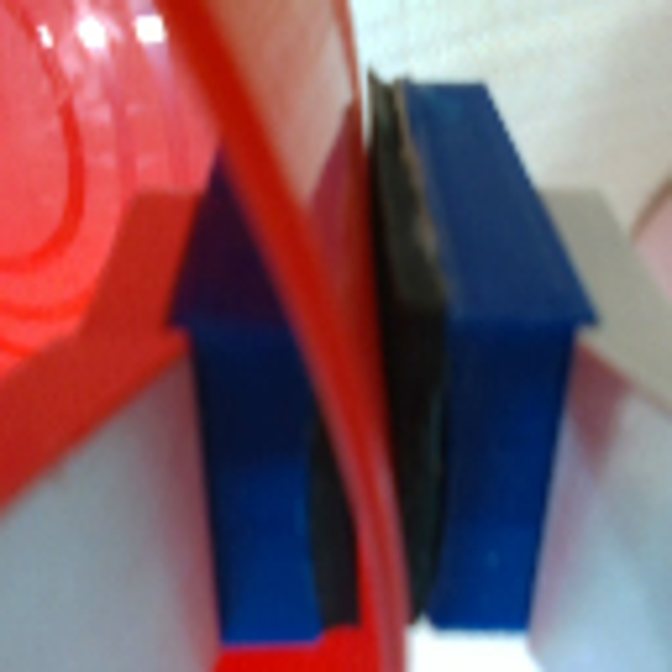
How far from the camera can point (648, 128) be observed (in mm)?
191

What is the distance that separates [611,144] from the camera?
0.193m

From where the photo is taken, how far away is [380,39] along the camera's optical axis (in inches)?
6.87

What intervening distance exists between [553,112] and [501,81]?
18mm

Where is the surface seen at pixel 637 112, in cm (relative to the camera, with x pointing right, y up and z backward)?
(8.7, 4.8, -18.9)

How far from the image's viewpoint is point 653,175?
0.198 metres

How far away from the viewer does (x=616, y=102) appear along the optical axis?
0.187 m

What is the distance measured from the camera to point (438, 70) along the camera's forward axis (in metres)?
0.180

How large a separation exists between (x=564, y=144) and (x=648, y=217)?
32mm

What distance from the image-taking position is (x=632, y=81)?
184 millimetres

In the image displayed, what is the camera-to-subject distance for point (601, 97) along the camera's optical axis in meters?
0.186

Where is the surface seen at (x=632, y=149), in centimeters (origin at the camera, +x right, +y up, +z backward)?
(8.8, 4.1, -19.4)

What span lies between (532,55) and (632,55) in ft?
0.091

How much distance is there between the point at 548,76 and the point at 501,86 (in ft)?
0.043

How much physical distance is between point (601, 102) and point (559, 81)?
1.4cm

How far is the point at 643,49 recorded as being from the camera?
18.0cm

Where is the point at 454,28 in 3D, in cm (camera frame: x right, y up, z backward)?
(3.1, 6.1, -17.4)
